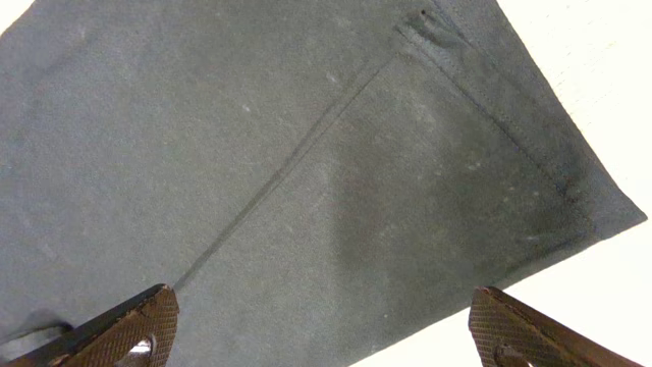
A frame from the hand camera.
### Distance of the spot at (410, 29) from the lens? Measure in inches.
6.9 inches or so.

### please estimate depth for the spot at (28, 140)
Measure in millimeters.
Roughly 277 millimeters from the viewpoint.

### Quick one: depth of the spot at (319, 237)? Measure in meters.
I'd estimate 0.219 meters.

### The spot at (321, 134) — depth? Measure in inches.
The spot at (321, 134) sits about 8.0 inches away.

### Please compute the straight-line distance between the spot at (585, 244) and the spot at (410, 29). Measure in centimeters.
My estimate is 14.8 centimeters.

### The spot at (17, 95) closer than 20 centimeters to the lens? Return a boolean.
False

